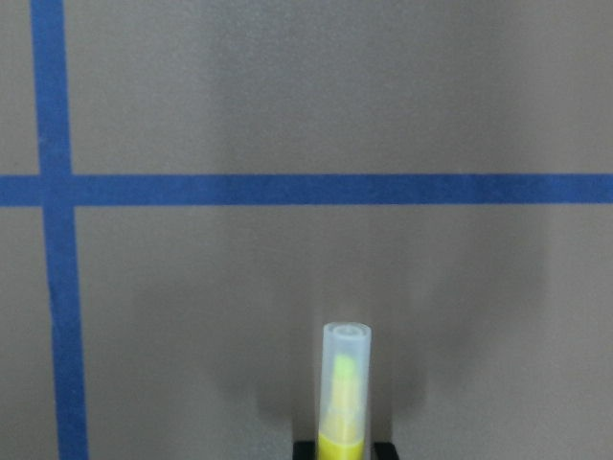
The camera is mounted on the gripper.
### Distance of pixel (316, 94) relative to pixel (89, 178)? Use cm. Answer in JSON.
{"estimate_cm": 7.8}

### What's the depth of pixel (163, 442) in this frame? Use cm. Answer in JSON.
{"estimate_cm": 15.4}

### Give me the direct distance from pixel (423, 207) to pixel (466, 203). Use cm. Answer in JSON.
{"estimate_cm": 1.5}

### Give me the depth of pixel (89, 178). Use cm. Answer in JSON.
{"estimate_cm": 14.2}

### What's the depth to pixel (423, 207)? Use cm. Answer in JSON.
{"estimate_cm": 14.8}

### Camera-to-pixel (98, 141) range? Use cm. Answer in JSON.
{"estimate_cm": 14.1}

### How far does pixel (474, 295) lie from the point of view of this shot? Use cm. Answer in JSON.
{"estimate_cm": 15.2}

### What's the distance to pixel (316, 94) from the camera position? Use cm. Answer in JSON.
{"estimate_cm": 14.2}

